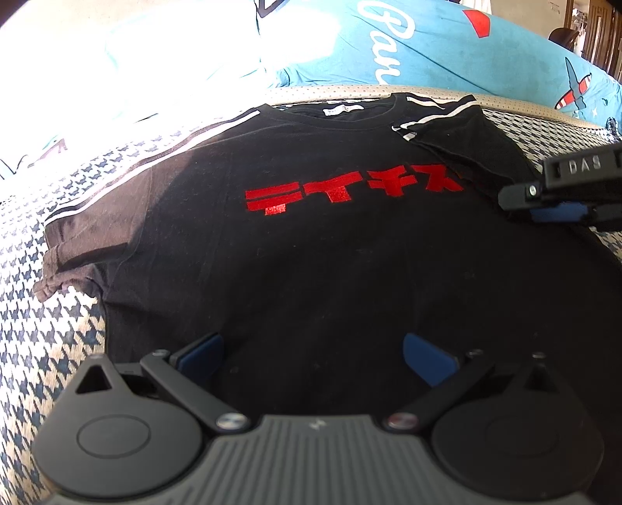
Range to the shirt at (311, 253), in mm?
about 178 millimetres

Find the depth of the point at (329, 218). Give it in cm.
about 19.4 centimetres

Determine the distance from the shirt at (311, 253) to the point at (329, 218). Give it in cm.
about 3.1 centimetres

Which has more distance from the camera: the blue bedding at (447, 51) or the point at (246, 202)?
the blue bedding at (447, 51)

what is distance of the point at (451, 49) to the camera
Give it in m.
about 0.310 metres

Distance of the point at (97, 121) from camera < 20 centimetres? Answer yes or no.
no

